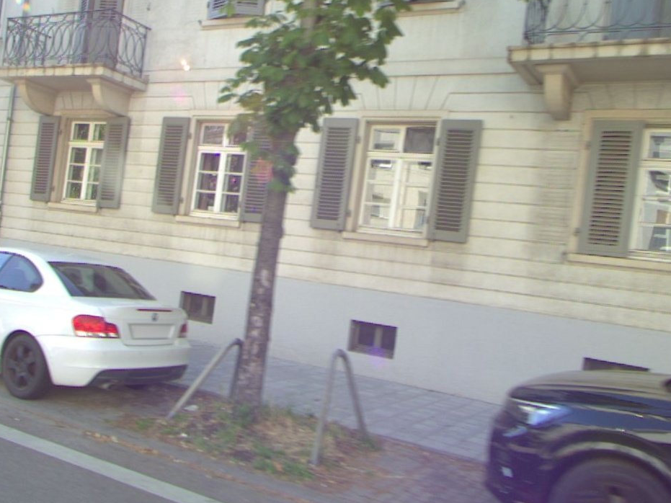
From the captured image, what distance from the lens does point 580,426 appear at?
4.30 meters

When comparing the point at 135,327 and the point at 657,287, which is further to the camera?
the point at 657,287

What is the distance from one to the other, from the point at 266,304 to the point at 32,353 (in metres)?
2.35

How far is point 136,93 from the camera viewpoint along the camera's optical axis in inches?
517

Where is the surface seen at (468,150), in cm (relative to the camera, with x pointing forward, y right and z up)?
(1016, 185, 135)

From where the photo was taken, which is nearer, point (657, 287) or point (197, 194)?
point (657, 287)

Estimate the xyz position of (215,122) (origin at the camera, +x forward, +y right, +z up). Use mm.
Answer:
(12423, -2128, 2176)

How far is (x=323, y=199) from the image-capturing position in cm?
1107

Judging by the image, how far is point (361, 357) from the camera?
10.6 metres

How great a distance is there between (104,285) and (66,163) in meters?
7.99

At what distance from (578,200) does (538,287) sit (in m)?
1.19

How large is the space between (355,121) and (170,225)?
3869mm

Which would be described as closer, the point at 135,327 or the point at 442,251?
the point at 135,327

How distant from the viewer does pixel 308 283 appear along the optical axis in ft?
36.5

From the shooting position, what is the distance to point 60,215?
544 inches

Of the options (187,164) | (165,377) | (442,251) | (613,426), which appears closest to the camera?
(613,426)

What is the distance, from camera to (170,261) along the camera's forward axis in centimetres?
1242

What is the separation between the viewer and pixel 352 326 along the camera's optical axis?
35.4 ft

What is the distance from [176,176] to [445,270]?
16.8 ft

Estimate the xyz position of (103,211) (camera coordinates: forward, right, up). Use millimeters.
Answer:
(13302, -4422, 729)

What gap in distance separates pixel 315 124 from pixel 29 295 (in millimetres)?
3201

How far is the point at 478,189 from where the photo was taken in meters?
10.1

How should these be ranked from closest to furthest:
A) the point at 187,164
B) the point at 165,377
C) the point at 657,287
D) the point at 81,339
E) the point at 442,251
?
1. the point at 81,339
2. the point at 165,377
3. the point at 657,287
4. the point at 442,251
5. the point at 187,164
